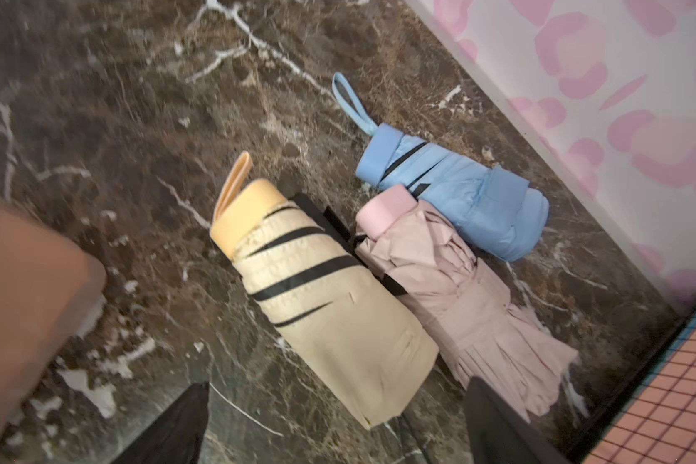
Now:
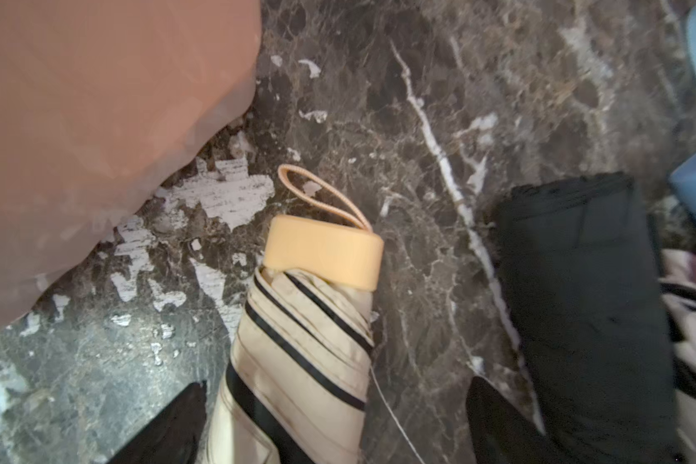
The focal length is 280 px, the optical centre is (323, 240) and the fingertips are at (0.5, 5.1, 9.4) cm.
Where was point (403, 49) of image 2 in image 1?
[166, 177]
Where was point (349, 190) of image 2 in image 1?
[156, 275]
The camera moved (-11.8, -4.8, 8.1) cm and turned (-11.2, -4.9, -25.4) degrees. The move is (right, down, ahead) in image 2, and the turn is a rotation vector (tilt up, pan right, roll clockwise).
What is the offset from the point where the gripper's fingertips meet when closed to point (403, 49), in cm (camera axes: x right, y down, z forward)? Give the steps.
In image 1: (166, 177)
Lens distortion: small
Without the rotation = (166, 177) rotated by (11.2, 4.9, 25.4) degrees = (239, 60)
Disparity in x = 239 - 403 = -164 px
Pixels from centre = 239 - 323 = -84 px
Depth = (focal length * move right - pixels from centre * move ahead) / disparity = (280 * (-11.8) - (-84) * 8.1) / (-164) = (-3304 - (-680.4)) / (-164) = -2623.6 / (-164) = 16.0 cm
Right of the camera ~ 4.6 cm
Down from the camera ~ -10.2 cm
Offset = (right, down, depth) - fingertips = (4.6, -10.2, 16.0) - (0.5, 5.1, 9.4) = (4.1, -15.3, 6.6) cm
Would the fingertips close on that exact spot? no
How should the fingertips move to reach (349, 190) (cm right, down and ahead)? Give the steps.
In image 1: (156, 275)
Lens distortion: small
Without the rotation = (156, 275) rotated by (11.2, 4.9, 25.4) degrees = (196, 154)
Disparity in x = 196 - 349 = -153 px
Pixels from centre = 196 - 323 = -127 px
Depth = (focal length * move right - pixels from centre * move ahead) / disparity = (280 * (-11.8) - (-127) * 8.1) / (-153) = (-3304 - (-1028.7)) / (-153) = -2275.3 / (-153) = 14.9 cm
Right of the camera = (x - centre x) * depth / focal length = (349 - 323) * 14.9 / 280 = 1.4 cm
Down from the camera = (y - centre y) * depth / focal length = (190 - 240) * 14.9 / 280 = -2.7 cm
Offset = (right, down, depth) - fingertips = (1.4, -2.7, 14.9) - (0.5, 5.1, 9.4) = (0.9, -7.8, 5.5) cm
Would the fingertips close on that exact spot? no
